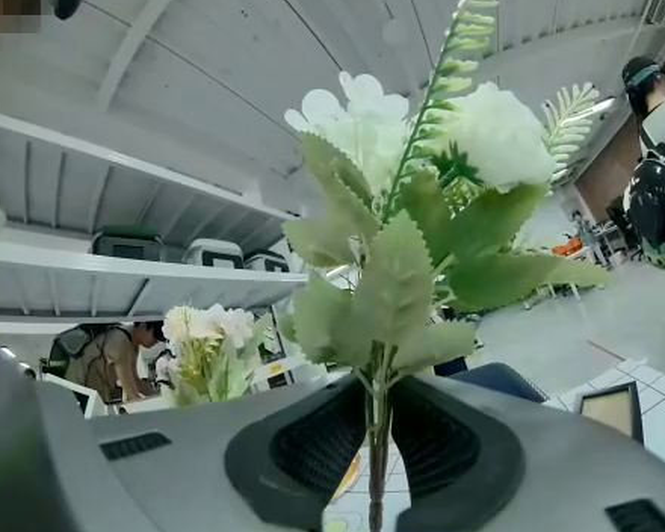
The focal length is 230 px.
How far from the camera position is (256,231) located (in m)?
1.53

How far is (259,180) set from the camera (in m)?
2.25

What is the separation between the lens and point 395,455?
414 mm

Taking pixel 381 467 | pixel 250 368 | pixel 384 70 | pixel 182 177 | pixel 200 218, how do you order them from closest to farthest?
pixel 381 467 → pixel 250 368 → pixel 182 177 → pixel 200 218 → pixel 384 70

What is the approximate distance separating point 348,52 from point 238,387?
6.811ft

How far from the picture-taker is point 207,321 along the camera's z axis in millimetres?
257

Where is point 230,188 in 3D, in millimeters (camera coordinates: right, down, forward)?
(-937, -686, 1975)

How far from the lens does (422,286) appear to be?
0.07 meters

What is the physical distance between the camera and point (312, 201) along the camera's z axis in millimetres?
2883

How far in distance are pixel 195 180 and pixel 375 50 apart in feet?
5.33

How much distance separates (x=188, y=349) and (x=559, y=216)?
5.27 m

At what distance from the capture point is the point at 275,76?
1.44m

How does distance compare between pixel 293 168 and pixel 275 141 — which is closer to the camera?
pixel 275 141

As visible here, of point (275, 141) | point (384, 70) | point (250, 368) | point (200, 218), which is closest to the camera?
point (250, 368)

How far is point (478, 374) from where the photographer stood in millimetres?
531

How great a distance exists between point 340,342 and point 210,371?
215 millimetres

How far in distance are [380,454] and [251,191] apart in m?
2.34

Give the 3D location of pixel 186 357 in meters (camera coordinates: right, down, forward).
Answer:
(-0.158, 0.096, 0.224)

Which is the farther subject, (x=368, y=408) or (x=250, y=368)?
(x=250, y=368)

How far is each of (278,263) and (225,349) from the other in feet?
4.26

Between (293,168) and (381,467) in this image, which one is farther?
(293,168)

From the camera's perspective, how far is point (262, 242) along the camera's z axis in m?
1.69

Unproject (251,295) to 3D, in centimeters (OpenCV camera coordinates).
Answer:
(-47.4, 17.2, 133.4)
